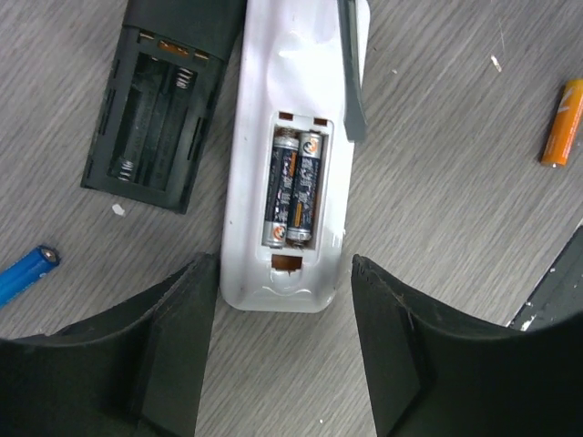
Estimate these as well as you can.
camera to the spot at (273, 41) distance pls
In cm, please. Number only.

13.3

How far are the spot at (388, 208) and the spot at (32, 33) from each other in cm? Number only.

15.9

Figure out the depth difference between the spot at (455, 26) and the closer spot at (106, 227)
In cm, please. Number only.

2.3

What is the distance between the camera and the spot at (62, 69) in cm? Number only.

13.4

What's the z-distance of the spot at (32, 33) from the camera in cm? Number only.

13.1

Figure out whether the spot at (256, 279) or the spot at (388, 208) is nearer the camera.

spot at (256, 279)

How far do you reckon the spot at (273, 41) is from the spot at (256, 279) in cm? Number only.

9.1

